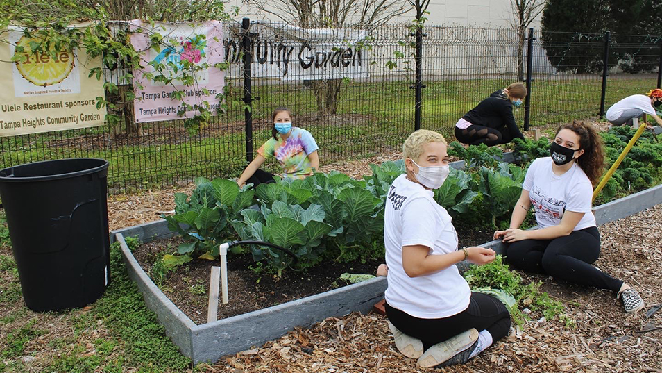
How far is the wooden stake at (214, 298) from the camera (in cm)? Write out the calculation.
Edges: (216, 266), (212, 322)
Physical size ~ 33.6 cm
Apparent size = sqrt((216 - 212)**2 + (322 - 266)**2) = 56 px
Focal length ~ 560 px
Distance from the camera = focal length * physical size / apparent size = 560 * 33.6 / 56 = 336.0 cm
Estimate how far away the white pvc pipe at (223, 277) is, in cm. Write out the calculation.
Edges: (224, 243), (224, 304)
Physical size ~ 38.5 cm
Apparent size = 304 - 243 = 61 px
Distance from the camera = focal length * physical size / apparent size = 560 * 38.5 / 61 = 353.4 cm
